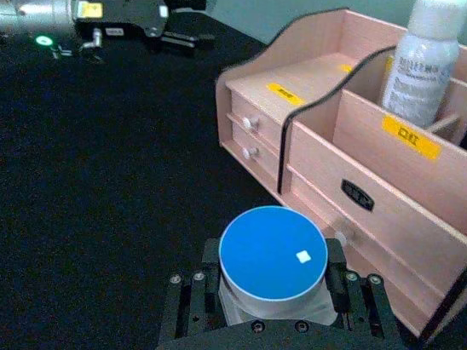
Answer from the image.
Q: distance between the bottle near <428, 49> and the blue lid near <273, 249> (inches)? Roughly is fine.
7 inches

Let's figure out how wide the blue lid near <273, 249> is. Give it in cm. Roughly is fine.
5 centimeters

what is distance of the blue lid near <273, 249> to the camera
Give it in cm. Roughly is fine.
14 centimeters

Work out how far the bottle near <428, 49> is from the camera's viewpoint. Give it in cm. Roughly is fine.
24 centimeters

